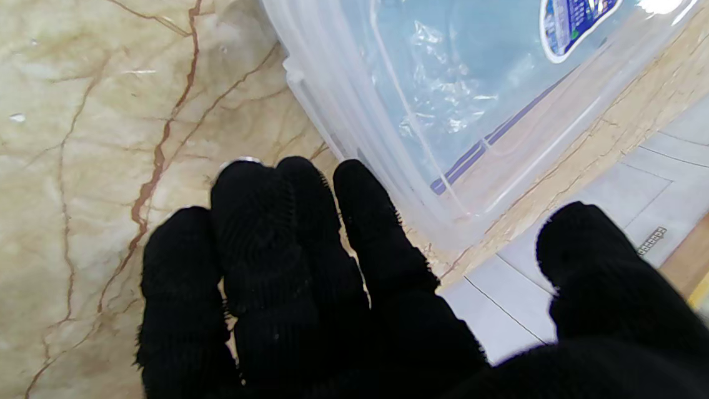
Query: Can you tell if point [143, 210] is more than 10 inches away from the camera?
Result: No
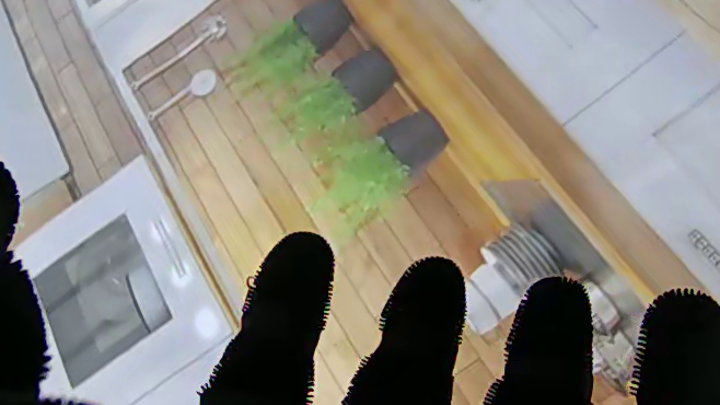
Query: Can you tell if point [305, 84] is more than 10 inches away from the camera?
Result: Yes
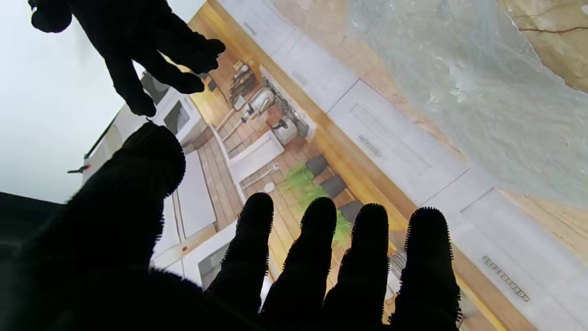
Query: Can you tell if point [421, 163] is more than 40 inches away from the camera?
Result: No
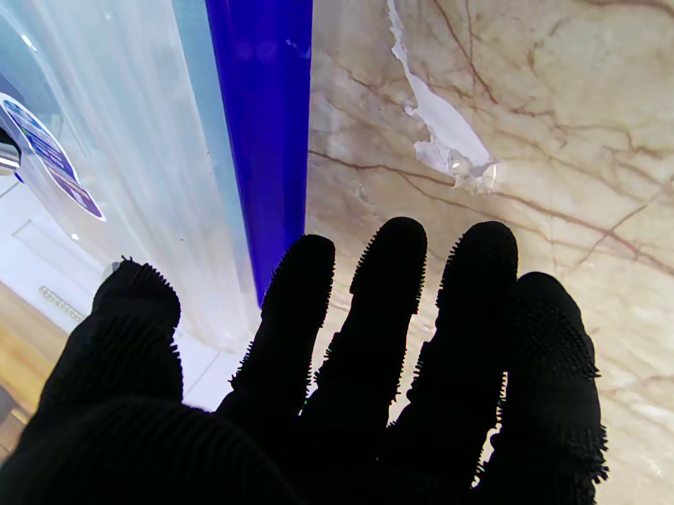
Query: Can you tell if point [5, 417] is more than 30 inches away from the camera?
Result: No
